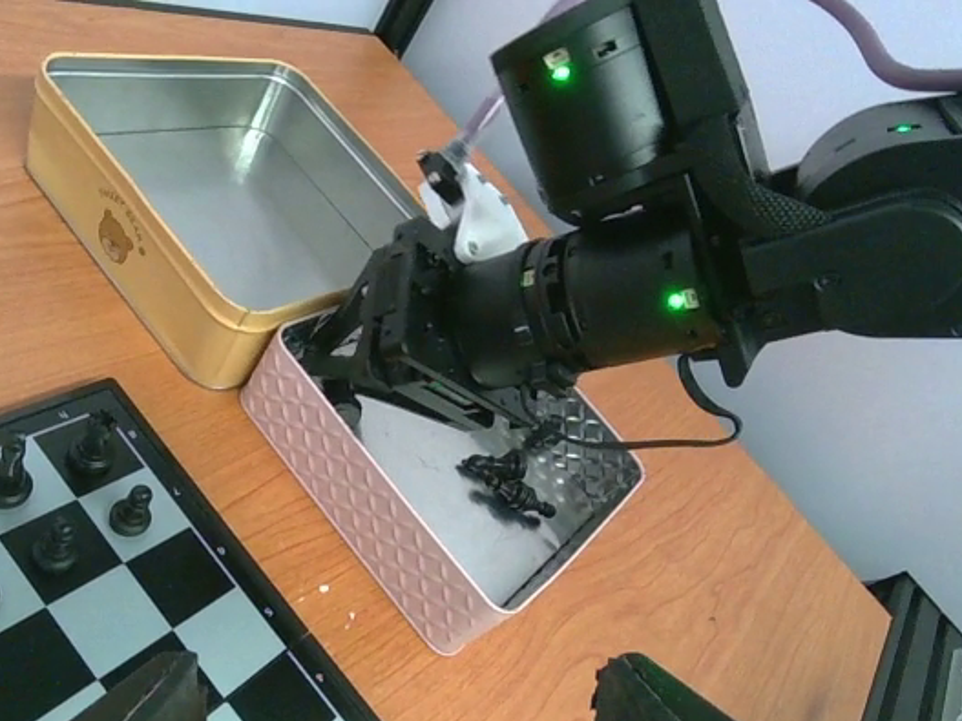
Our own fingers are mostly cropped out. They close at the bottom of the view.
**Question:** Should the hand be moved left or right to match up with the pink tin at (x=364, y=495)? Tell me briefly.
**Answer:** Left, that's it.

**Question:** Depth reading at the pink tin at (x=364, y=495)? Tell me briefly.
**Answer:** It's about 32.9 centimeters away.

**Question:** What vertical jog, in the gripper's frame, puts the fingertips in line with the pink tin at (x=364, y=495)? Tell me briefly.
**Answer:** Move 8.9 centimeters down.

